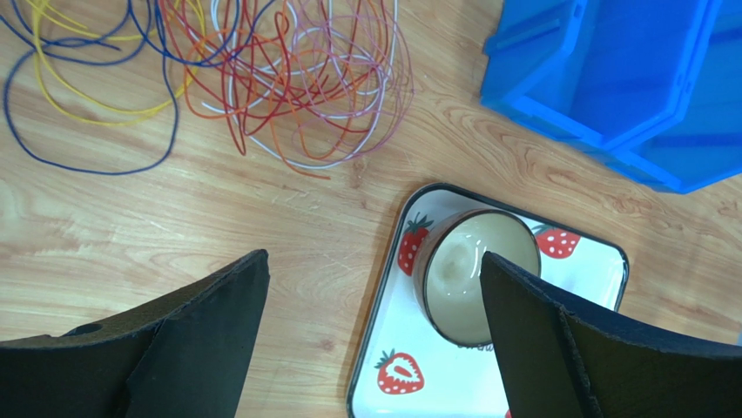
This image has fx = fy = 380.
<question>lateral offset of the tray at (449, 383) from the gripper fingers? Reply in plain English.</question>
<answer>Lining my fingers up with the tray takes a sideways move of 3.3 in to the right.</answer>
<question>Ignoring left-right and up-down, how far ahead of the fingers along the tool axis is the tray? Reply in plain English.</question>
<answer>The remaining forward travel before the fingers are even with the tray is 1.6 in.</answer>
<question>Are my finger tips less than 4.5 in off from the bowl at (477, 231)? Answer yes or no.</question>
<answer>No.</answer>
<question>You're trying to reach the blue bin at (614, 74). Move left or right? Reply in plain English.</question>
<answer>Relative to the end effector, the blue bin falls on the right.</answer>
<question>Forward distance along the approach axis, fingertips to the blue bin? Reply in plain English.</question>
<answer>Along where the gripper points, the separation between its tips and the blue bin is 11.5 in.</answer>
